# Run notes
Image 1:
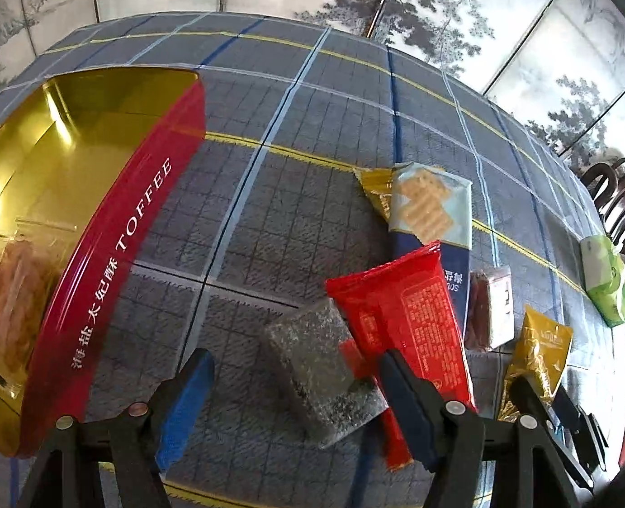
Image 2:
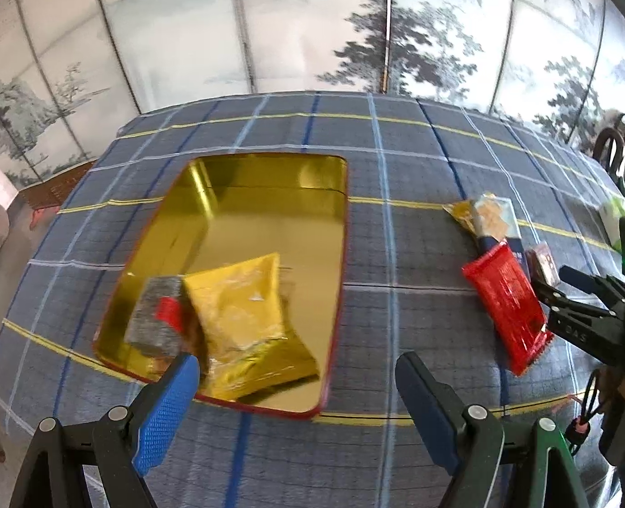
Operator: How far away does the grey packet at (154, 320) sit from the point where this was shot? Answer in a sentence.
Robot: The grey packet at (154, 320) sits about 16.7 cm away.
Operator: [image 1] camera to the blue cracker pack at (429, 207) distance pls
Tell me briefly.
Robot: Depth: 15.1 cm.
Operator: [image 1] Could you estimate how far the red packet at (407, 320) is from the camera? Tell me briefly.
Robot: Somewhere near 12.1 cm.
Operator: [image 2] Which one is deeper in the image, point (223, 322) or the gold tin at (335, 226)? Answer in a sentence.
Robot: The gold tin at (335, 226) is more distant.
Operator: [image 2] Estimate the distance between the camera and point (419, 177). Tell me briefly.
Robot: Approximately 32.6 cm.
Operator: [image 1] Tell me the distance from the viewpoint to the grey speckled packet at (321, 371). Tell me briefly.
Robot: 10.7 cm, roughly.
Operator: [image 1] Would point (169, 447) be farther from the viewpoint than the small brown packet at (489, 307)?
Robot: No
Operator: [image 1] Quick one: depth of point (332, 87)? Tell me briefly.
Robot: Close to 24.8 cm.
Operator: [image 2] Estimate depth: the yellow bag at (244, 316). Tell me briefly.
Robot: Maybe 17.5 cm.
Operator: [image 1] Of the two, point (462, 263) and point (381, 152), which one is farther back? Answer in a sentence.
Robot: The more distant is point (381, 152).
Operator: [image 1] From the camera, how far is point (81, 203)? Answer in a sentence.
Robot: It's about 13.7 cm away.
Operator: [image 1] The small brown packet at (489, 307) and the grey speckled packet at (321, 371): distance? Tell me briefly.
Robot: Just about 11.1 cm.
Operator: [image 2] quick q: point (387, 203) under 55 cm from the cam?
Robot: Yes
